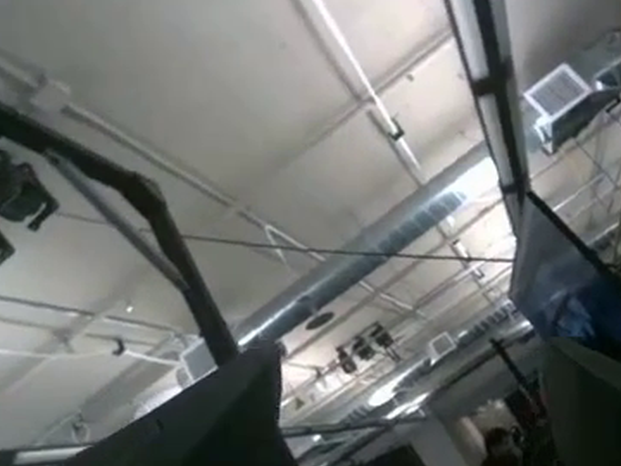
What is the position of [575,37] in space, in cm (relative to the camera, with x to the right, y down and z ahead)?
(154.4, -114.0, 319.7)

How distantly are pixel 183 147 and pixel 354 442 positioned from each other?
3256 mm

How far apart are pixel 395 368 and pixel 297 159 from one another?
2.511 m

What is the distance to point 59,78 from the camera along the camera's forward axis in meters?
2.105

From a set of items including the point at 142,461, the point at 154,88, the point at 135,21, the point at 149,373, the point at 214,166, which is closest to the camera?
the point at 142,461

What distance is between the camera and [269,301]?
13.400 ft

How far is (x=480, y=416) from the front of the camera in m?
4.678

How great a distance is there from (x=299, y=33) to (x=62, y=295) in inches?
73.67

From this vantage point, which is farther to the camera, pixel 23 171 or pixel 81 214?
pixel 81 214

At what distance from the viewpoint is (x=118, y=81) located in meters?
2.222

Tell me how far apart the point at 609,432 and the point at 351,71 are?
273.1 centimetres

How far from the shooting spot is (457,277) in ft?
15.891

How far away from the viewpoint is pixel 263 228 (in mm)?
3359

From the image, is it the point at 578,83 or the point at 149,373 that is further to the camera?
the point at 149,373

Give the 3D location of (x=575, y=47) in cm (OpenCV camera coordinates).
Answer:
(157.8, -110.3, 326.4)

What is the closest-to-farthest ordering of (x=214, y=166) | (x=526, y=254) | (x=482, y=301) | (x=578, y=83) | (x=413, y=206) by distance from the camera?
1. (x=526, y=254)
2. (x=214, y=166)
3. (x=578, y=83)
4. (x=413, y=206)
5. (x=482, y=301)

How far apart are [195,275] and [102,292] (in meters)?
2.480

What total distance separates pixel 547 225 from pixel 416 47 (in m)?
1.867

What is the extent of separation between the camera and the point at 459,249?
180.63 inches

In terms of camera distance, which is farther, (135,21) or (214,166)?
(214,166)

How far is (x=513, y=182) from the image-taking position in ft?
9.268

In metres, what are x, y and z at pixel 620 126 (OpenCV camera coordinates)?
(2.341, -0.803, 4.084)

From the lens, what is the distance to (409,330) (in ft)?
16.152
